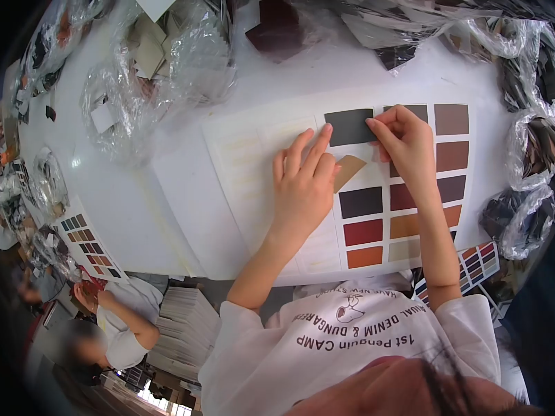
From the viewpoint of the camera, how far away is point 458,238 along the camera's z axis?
30.8 cm

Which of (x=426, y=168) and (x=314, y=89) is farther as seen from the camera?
(x=314, y=89)

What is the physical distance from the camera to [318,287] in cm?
45.3

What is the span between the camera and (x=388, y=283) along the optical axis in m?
0.383

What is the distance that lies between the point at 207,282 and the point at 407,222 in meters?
1.856

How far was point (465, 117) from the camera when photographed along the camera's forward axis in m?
0.204

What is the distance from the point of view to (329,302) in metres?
0.283

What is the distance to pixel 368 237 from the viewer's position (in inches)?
13.46

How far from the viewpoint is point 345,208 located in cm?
32.4

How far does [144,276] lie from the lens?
30.86 inches

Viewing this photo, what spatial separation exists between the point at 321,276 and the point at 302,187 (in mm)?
237

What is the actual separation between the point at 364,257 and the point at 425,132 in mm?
254

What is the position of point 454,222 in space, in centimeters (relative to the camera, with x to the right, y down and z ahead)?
(33.3, 2.9, 29.8)

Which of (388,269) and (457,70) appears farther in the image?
(388,269)

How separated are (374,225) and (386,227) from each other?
2.3cm

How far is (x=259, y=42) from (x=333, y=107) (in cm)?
13.2

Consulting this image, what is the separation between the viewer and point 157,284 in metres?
0.818

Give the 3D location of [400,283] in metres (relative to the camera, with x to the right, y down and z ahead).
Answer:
(0.256, 0.160, 0.374)

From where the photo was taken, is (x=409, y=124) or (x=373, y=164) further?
(x=373, y=164)

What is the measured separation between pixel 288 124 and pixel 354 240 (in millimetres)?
224

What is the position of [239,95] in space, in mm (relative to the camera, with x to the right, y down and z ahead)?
(-56, -156, 265)
